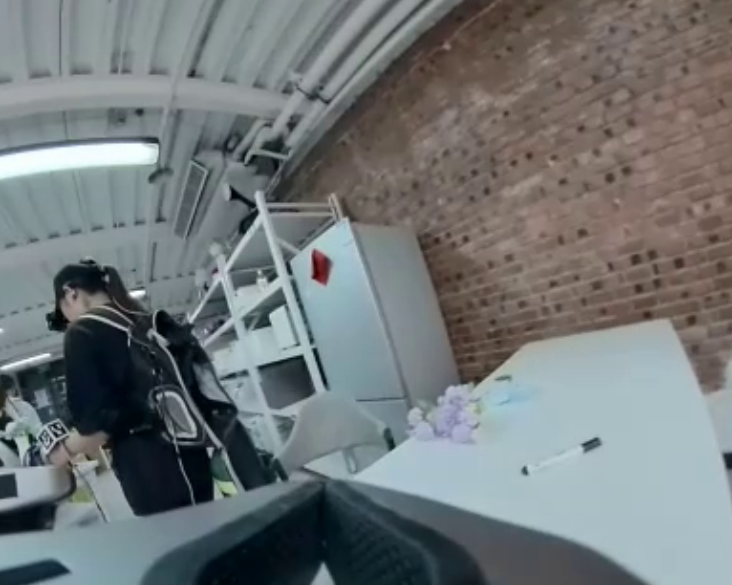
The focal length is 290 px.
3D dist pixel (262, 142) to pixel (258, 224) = 0.8 m
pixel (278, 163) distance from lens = 2.4 m
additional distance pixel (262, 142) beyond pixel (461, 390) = 1.4 m
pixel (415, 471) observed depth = 0.5 m
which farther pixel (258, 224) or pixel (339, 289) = Pixel (258, 224)
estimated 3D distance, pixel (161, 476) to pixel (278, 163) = 2.5 m
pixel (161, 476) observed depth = 0.6 m
